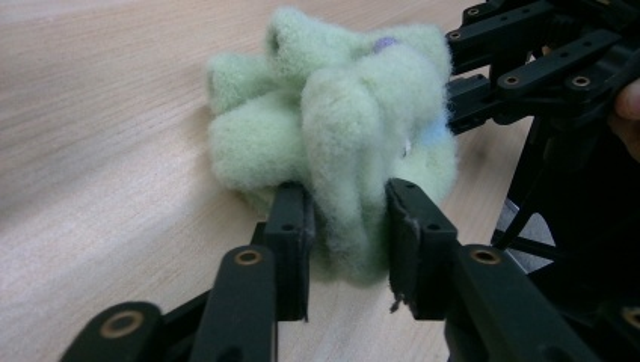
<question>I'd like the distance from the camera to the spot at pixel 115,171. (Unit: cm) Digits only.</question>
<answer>10.0</answer>
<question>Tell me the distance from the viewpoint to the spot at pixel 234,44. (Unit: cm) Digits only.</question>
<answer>14.7</answer>
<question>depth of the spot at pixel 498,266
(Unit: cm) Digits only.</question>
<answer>6.2</answer>
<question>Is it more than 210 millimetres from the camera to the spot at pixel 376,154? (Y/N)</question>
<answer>N</answer>
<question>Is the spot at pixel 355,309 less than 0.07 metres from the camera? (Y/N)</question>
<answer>N</answer>
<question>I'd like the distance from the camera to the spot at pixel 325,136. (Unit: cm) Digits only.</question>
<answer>8.0</answer>
